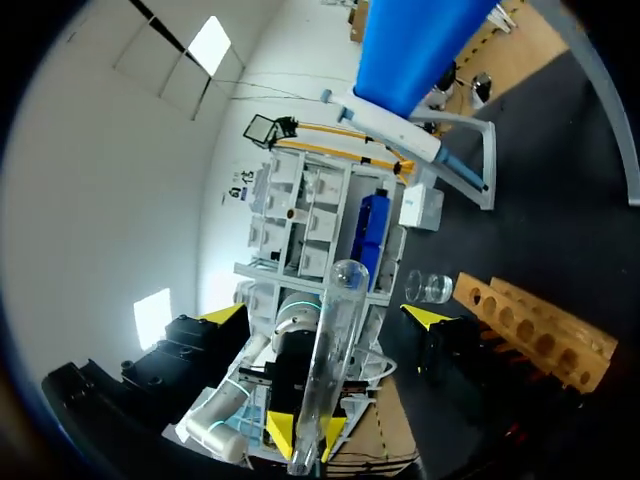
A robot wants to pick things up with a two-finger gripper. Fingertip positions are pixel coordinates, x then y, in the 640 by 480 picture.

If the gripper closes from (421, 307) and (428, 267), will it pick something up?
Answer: Yes

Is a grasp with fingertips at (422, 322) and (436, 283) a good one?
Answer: No

